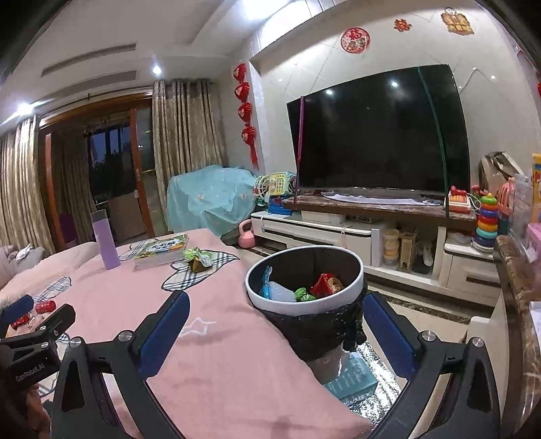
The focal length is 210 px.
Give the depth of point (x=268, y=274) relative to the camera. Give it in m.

0.384 m

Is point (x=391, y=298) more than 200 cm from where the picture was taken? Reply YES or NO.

NO

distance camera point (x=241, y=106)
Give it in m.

1.843 m

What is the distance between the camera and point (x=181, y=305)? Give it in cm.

9.4 cm

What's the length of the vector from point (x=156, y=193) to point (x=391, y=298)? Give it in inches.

107.2 in

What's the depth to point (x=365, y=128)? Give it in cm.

104.4 cm

